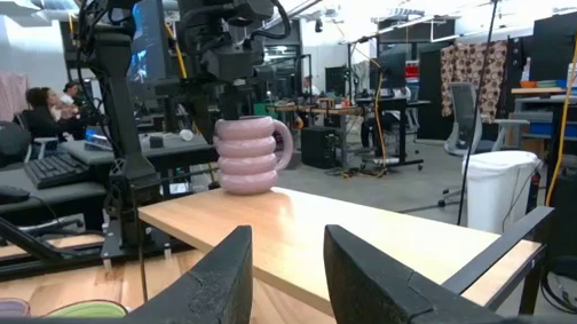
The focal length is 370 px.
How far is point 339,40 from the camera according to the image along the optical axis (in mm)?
5309

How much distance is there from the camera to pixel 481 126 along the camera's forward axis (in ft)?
10.753

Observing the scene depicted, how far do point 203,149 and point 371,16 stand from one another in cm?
480.0

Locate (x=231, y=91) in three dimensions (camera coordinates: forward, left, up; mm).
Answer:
(515, 80, 99)

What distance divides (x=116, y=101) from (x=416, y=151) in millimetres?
5077

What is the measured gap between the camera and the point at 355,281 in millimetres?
80

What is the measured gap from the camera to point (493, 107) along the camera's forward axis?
5224 millimetres

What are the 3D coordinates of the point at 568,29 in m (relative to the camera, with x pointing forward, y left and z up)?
(2.494, -1.753, 0.833)

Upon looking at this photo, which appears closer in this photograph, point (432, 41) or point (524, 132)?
point (524, 132)

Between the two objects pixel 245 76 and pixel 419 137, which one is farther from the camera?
pixel 419 137

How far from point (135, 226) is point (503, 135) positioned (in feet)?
11.132

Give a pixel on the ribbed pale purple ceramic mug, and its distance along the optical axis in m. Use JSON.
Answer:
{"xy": [251, 155], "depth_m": 0.515}

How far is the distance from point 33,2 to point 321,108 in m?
3.748

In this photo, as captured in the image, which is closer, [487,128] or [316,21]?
[487,128]

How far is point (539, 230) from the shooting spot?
323 mm

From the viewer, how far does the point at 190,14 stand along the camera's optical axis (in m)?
0.473

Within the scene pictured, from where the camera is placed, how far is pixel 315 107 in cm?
503.5

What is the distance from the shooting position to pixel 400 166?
4847mm
